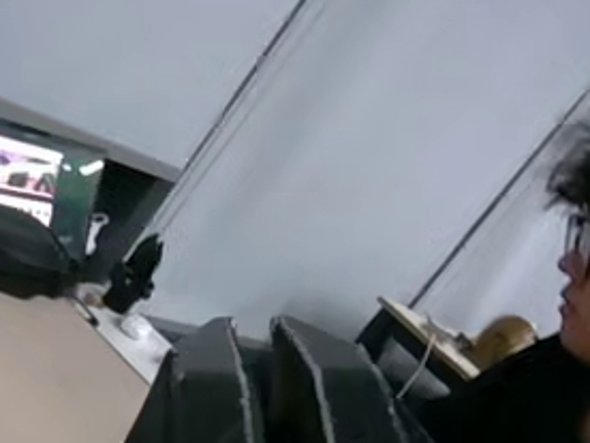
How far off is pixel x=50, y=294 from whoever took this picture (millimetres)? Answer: 712 mm
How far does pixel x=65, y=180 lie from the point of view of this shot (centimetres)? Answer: 104.7 cm
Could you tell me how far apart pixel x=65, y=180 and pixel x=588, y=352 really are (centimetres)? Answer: 63.4 cm
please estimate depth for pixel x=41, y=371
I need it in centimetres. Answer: 58.2 cm
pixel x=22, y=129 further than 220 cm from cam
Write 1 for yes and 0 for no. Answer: 0
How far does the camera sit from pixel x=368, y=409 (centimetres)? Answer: 7.3 cm
